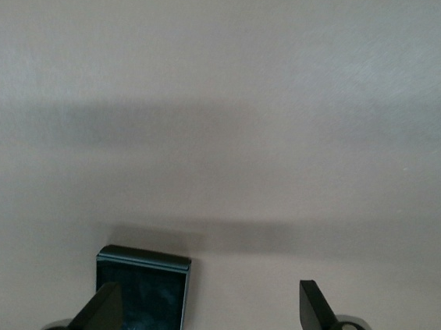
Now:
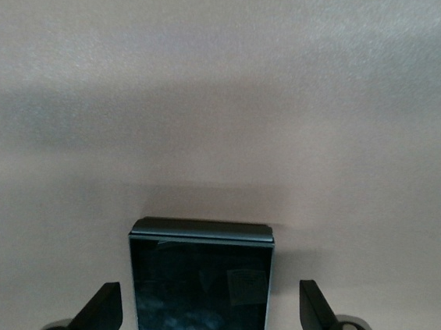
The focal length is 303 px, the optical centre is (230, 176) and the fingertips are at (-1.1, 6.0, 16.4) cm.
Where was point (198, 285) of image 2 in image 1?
[138, 294]
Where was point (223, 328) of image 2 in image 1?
[153, 325]
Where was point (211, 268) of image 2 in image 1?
[147, 283]
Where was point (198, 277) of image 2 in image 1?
[138, 288]
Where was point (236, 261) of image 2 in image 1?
[163, 280]
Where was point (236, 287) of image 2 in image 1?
[163, 297]
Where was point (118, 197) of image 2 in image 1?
[91, 229]
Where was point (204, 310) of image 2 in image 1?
[141, 311]
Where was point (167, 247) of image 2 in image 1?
[120, 266]
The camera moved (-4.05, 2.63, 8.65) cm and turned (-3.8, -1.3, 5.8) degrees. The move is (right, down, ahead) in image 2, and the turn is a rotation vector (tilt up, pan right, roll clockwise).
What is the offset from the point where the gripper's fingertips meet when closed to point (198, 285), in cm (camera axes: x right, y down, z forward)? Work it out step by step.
Same point in image 1: (138, 294)
Lens distortion: small
Without the rotation = (138, 294) rotated by (3.8, 1.3, -5.8) degrees = (159, 279)
Parallax in x = 159 - 198 = -39 px
Pixels from centre = 159 - 230 = -71 px
Depth = (focal length × move right - pixels from centre × move ahead) / parallax = (303 × (-4.05) - (-71) × 8.65) / (-39) = (-1227.15 - (-614.15)) / (-39) = -613 / (-39) = 15.7 cm
Right of the camera = (x - centre x) × depth / focal length = (198 - 230) × 15.7 / 303 = -1.7 cm
Down from the camera = (y - centre y) × depth / focal length = (285 - 176) × 15.7 / 303 = 5.6 cm
From the fingertips = (right, down, depth) - fingertips = (-1.7, 5.6, 15.7) - (-1.1, 6.0, 16.4) = (-0.6, -0.4, -0.7) cm
If I closed now, would that point be between the fingertips? yes
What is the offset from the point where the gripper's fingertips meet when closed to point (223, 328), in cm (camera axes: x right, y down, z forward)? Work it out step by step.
Same point in image 1: (153, 325)
Lens distortion: small
Without the rotation = (153, 325) rotated by (3.8, 1.3, -5.8) degrees = (176, 307)
Parallax in x = 176 - 223 = -47 px
Pixels from centre = 176 - 230 = -54 px
Depth = (focal length × move right - pixels from centre × move ahead) / parallax = (303 × (-4.05) - (-54) × 8.65) / (-47) = (-1227.15 - (-467.1)) / (-47) = -760.05 / (-47) = 16.2 cm
Right of the camera = (x - centre x) × depth / focal length = (223 - 230) × 16.2 / 303 = -0.4 cm
Down from the camera = (y - centre y) × depth / focal length = (328 - 176) × 16.2 / 303 = 8.1 cm
From the fingertips = (right, down, depth) - fingertips = (-0.4, 8.1, 16.2) - (-1.1, 6.0, 16.4) = (0.7, 2.1, -0.2) cm
If I closed now, would that point be between the fingertips? no
